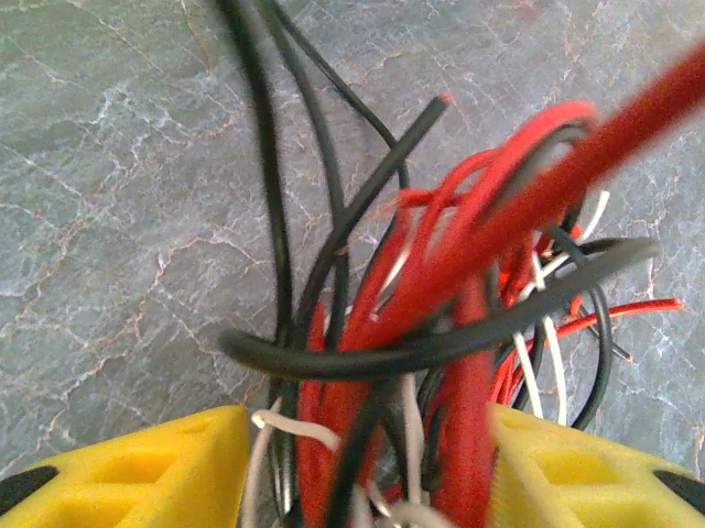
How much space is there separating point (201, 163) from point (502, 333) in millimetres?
94

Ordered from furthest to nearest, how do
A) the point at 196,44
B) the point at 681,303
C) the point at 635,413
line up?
the point at 681,303
the point at 635,413
the point at 196,44

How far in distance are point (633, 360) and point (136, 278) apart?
7.54 inches

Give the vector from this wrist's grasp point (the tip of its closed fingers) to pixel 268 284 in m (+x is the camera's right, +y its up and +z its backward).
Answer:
(-0.023, 0.029, -0.028)

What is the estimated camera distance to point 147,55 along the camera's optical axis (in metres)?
0.124

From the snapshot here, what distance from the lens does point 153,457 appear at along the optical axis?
0.072 meters

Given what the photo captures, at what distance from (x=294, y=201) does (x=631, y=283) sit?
160 millimetres

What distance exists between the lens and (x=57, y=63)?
0.370 feet

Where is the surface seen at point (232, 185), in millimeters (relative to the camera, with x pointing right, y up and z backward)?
(-33, 23, -125)

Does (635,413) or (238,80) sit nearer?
(238,80)

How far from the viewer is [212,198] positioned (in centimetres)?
12.1

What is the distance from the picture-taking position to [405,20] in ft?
0.581

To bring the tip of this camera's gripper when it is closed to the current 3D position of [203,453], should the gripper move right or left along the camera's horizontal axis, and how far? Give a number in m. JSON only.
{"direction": "left", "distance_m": 0.025}

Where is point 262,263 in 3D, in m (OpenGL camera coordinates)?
(-0.024, 0.000, -0.122)

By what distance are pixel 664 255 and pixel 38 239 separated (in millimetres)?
256

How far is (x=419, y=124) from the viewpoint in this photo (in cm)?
15.7

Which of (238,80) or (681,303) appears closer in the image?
(238,80)

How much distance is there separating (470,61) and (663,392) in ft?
0.541

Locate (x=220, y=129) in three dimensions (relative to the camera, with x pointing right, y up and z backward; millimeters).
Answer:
(-37, 40, -128)

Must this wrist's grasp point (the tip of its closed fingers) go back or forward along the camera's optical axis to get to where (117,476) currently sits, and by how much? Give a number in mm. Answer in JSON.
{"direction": "back", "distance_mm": 22}

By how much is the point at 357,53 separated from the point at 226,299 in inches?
4.14

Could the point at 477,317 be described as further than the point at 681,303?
No

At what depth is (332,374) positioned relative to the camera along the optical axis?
0.075m

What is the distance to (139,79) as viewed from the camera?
0.398 ft

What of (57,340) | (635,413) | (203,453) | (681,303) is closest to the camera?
(203,453)

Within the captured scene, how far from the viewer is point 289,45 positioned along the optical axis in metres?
0.147

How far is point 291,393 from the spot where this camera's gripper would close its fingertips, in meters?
0.020
